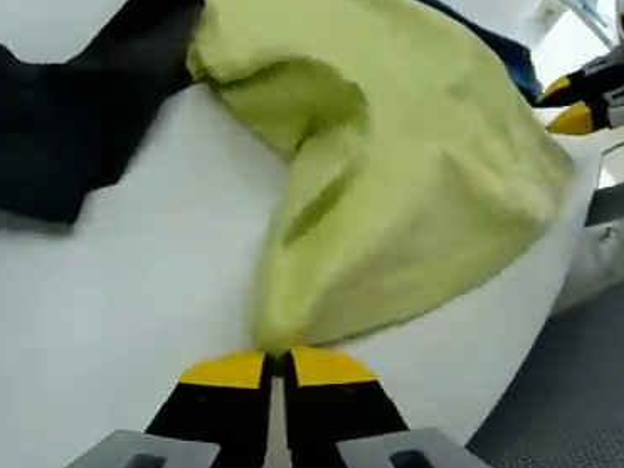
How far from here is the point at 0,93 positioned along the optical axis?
12.6 centimetres

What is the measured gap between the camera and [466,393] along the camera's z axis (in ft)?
0.535

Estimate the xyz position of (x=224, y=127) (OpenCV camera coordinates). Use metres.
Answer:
(-0.047, -0.058, 0.183)

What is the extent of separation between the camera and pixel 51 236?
12.8cm

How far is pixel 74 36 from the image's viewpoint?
177 millimetres

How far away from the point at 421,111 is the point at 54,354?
0.824 ft

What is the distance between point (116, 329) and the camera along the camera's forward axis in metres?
0.125

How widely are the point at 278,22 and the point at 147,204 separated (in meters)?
0.175

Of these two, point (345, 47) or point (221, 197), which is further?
point (345, 47)

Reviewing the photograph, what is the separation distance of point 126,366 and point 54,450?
5.1 cm

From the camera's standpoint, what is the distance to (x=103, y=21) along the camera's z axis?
0.191 metres

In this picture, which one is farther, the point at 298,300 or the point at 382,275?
the point at 382,275

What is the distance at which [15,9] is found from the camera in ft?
0.557

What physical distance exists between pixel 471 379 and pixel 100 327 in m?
0.180

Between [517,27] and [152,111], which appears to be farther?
[517,27]

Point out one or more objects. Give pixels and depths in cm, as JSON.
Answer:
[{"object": "black sleeve", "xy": [44, 128], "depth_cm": 13.8}]

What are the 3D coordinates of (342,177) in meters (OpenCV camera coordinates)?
(0.014, -0.026, 0.166)

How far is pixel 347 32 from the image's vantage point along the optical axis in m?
0.255
